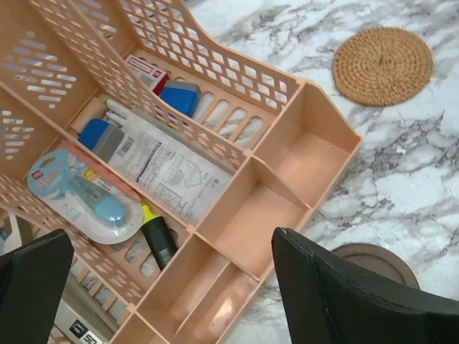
### What's the approach distance from the fingertips to the mid-brown round wooden coaster at (371, 257)? [meters] Round it. Just the number.
0.07

### Please say if the mid-brown round wooden coaster at (371, 257) is on the left or right of the tool.
right

### Sideways distance, fingertips to the orange slotted desk organizer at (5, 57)? [meters] Round it.
left 0.18

### is the woven coaster at (383, 66) left of the jaws
Reply YES or NO.
NO.

### how far do the fingers have to go forward to get to the woven coaster at (383, 66)
[meters] Round it. Just the number.
0.26

